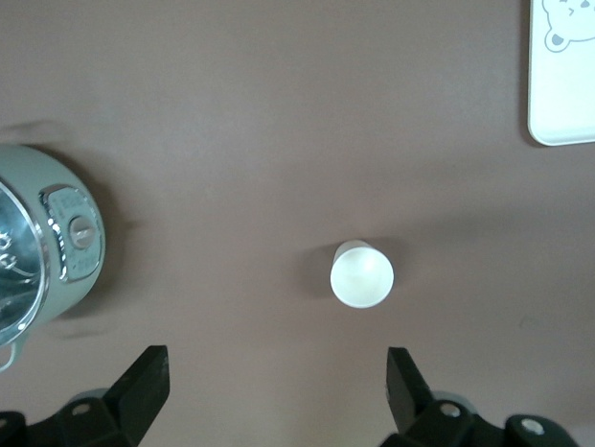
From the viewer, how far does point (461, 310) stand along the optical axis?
1.788 feet

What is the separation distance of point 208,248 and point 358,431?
0.379 meters

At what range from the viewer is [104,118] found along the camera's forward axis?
1.679 feet

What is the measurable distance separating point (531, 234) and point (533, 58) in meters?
0.234

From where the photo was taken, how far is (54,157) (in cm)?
52.5

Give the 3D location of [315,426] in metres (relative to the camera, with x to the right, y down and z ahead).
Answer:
(0.029, 0.328, 0.594)

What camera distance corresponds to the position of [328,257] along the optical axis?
539 millimetres

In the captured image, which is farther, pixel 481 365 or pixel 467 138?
pixel 481 365

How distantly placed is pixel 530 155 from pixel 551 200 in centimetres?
7.1

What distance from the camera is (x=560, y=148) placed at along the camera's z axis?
494 millimetres

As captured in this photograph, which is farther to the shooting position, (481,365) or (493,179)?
(481,365)

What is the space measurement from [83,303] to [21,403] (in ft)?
0.713

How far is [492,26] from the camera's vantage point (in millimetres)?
469

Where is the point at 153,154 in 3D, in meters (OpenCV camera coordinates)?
(-0.200, -0.095, 0.519)

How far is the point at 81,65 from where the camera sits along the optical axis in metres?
0.499

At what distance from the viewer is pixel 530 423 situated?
0.316 ft

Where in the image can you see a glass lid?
(30,242)

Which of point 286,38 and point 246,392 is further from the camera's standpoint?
point 246,392
